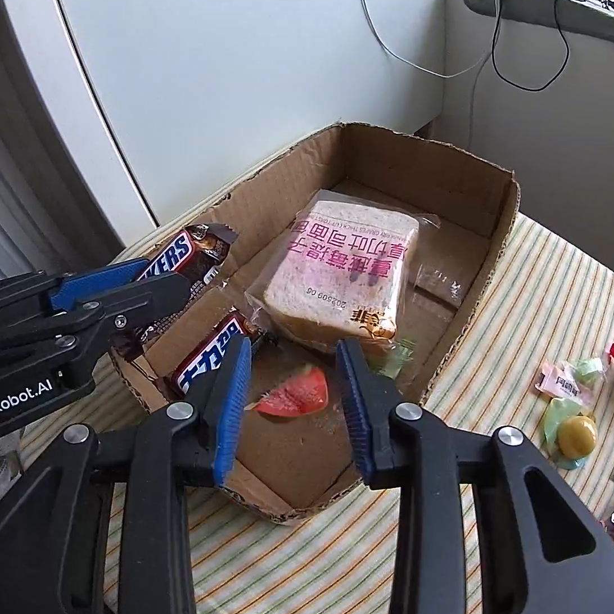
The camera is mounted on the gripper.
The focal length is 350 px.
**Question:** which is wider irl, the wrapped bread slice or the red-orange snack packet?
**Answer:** wrapped bread slice

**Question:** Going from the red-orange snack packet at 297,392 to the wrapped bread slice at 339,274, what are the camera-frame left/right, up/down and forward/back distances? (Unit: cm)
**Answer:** right: 2.4, up: 6.9, forward: 0.8

